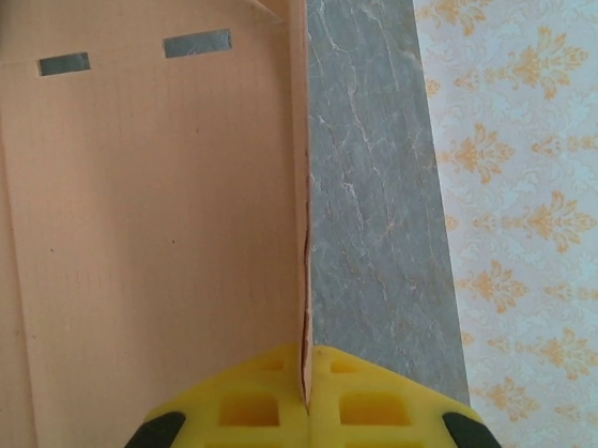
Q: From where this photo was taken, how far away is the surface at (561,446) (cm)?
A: Maybe 45.5 cm.
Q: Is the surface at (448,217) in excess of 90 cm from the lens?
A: no
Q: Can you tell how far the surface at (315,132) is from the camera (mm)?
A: The surface at (315,132) sits about 263 mm away.
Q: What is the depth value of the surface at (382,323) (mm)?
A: Close to 327 mm.
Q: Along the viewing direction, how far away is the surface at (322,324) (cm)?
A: Close to 27.0 cm.
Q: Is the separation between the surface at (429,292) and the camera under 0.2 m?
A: no
